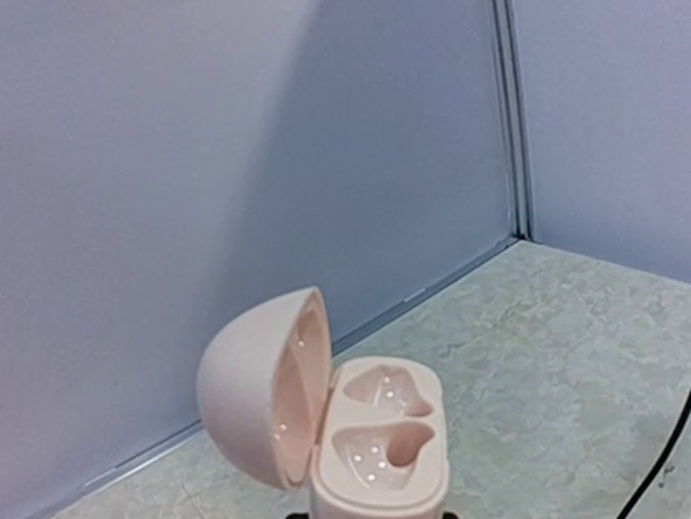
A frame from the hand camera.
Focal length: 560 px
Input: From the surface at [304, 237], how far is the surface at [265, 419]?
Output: About 65.2cm
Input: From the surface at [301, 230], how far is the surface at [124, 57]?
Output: About 30.9cm
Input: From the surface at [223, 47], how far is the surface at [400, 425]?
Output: About 58.9cm
